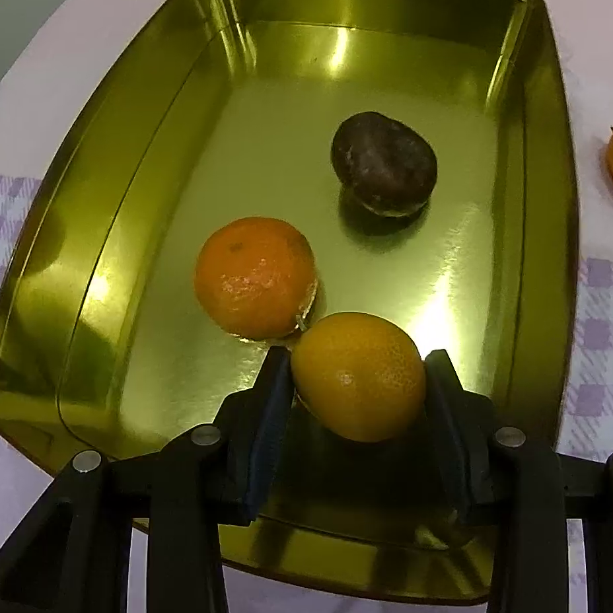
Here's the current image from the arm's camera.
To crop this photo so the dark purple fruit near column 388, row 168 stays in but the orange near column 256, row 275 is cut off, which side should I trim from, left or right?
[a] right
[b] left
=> b
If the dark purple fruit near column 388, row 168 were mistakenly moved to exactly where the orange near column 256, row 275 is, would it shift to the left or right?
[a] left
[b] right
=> a
